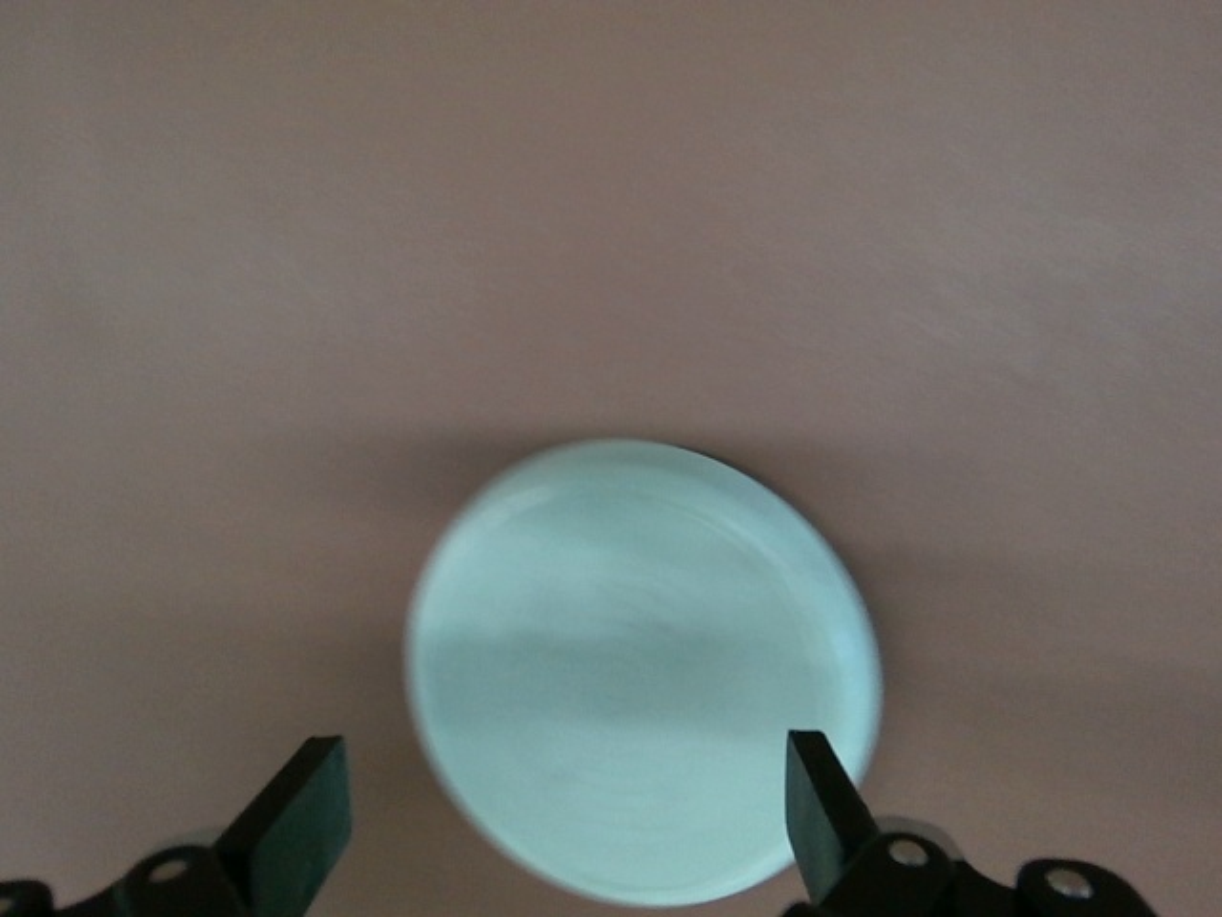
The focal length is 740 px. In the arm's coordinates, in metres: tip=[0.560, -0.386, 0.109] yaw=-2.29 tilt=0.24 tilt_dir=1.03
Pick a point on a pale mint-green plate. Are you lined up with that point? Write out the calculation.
Pale mint-green plate: pixel (631, 619)
Spot straight below the gripper: (658, 600)
Gap right in the image ≈ -0.011 m
Gap up in the image ≈ -0.008 m
Image right, in the arm's axes = (cos(yaw), sin(yaw)) = (cos(-2.29), sin(-2.29)) = (-0.659, -0.752)
Image up, in the arm's axes = (-sin(yaw), cos(yaw)) = (0.752, -0.659)
Move = gap right × image right + gap up × image up = -0.011 × (-0.659, -0.752) + (-0.008) × (0.752, -0.659) = (0.001, 0.014) m
New position = tip + move = (0.560, -0.386) + (0.001, 0.014) = (0.561, -0.372) m
Distance to move = √(0.001² + 0.014²) = 0.014 m
Lined up (within 0.02 m)? 0.014 < 0.02, so yes
